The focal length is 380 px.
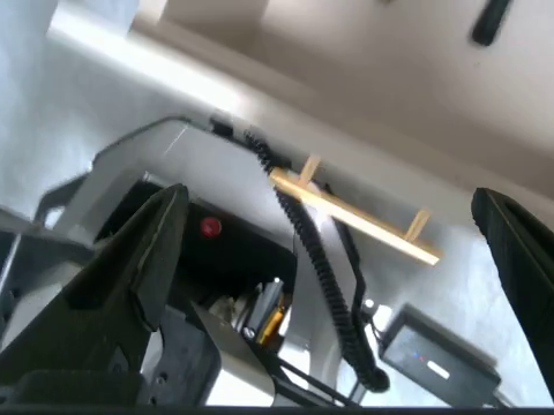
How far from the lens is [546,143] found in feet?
1.064

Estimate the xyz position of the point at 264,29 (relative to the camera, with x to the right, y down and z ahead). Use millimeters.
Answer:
(-12, -176, 374)

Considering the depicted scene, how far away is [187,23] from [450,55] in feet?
0.763

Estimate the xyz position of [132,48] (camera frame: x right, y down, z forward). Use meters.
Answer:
(-0.079, -0.087, 0.214)

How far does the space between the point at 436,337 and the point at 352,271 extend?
0.329 meters

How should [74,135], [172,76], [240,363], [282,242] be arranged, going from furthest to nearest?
[74,135] > [282,242] > [240,363] > [172,76]

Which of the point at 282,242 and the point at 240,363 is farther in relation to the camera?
the point at 282,242

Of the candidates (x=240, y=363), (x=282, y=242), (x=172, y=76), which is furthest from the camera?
(x=282, y=242)

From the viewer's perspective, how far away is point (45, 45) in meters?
0.877

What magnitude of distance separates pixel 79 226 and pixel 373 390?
1.601 ft

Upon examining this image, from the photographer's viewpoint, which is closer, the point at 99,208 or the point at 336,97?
the point at 336,97

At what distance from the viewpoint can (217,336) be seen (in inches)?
12.66

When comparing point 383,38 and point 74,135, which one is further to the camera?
point 74,135

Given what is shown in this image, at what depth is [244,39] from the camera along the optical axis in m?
0.360

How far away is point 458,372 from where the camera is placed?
679 millimetres

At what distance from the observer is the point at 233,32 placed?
0.341m

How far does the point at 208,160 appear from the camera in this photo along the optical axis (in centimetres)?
52.6

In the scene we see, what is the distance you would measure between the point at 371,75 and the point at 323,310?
1.007 feet

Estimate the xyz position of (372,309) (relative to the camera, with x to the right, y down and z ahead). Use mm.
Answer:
(192, 206, 755)

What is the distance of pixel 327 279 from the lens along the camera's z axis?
19.46 inches

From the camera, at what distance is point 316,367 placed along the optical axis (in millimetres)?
520

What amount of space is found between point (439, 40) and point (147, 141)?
1.305ft

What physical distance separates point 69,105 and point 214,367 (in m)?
0.797
